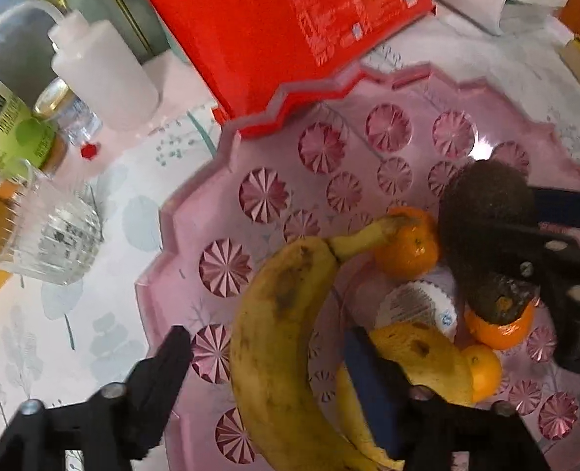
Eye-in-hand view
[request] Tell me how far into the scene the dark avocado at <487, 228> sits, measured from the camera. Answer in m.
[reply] The camera is separated from the dark avocado at <487, 228> by 0.111 metres.
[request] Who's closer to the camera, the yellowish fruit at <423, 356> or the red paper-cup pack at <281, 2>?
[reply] Between the yellowish fruit at <423, 356> and the red paper-cup pack at <281, 2>, the one closer to the camera is the yellowish fruit.
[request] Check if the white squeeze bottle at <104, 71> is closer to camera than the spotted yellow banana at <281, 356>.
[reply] Nope.
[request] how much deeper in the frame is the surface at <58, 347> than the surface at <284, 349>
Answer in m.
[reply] Depth-wise, the surface at <58, 347> exceeds the surface at <284, 349> by 0.068 metres.
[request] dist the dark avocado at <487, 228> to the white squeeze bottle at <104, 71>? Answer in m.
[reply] Between the dark avocado at <487, 228> and the white squeeze bottle at <104, 71>, the distance is 0.279 metres.
